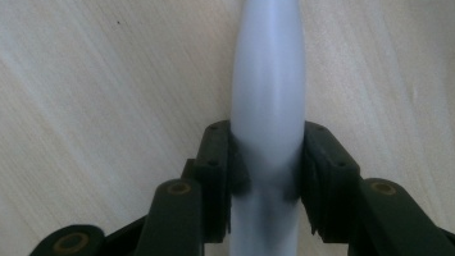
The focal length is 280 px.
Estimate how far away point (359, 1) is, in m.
0.100
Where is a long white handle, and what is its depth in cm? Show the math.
Location: (267, 114)
Endpoints: (231, 124), (303, 124)
Apparent size = 303 - 231 = 72 px
Physical size ≈ 2.1 cm
Distance = focal length × physical size / apparent size = 280 × 2.1 / 72 = 8.2 cm
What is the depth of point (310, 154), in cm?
8.2
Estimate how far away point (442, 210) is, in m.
0.119
